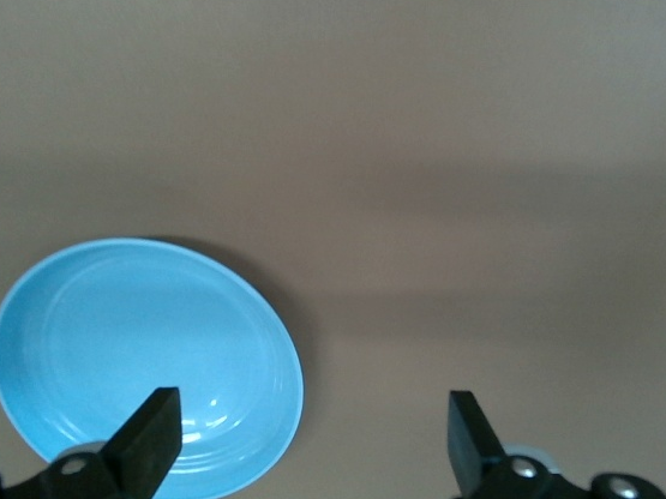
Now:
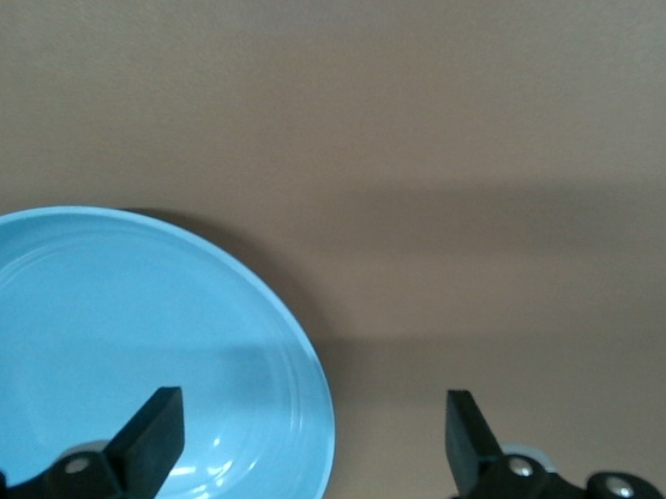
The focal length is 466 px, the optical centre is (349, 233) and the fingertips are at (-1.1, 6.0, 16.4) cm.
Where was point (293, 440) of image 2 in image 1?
[275, 398]
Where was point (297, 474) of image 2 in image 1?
[277, 420]
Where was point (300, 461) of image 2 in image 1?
[280, 411]
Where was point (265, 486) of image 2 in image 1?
[253, 430]
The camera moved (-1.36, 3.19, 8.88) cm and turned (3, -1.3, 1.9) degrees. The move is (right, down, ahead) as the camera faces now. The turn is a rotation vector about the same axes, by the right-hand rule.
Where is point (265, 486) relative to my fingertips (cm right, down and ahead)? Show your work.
In image 1: (253, 430)
Lens distortion: small
With the camera's turn undone = (253, 430) rotated by (-3, 1.3, -1.9) degrees = (269, 462)
Parallax in y = 462 − 486 = -24 px
Pixels from centre = 462 − 233 = 229 px
Depth = (focal length × move down − pixels from centre × move ahead) / parallax = (466 × 3.19 − 229 × 8.88) / (-24) = (1486.54 − 2033.52) / (-24) = -546.98 / (-24) = 22.8 cm
Right of the camera ≈ -4.2 cm
Down from the camera ≈ 12.6 cm
Offset = (right, down, depth) − fingertips = (-4.2, 12.6, 22.8) − (-1.1, 6.0, 16.4) = (-3.1, 6.6, 6.4) cm
Would the fingertips close on that exact spot? no
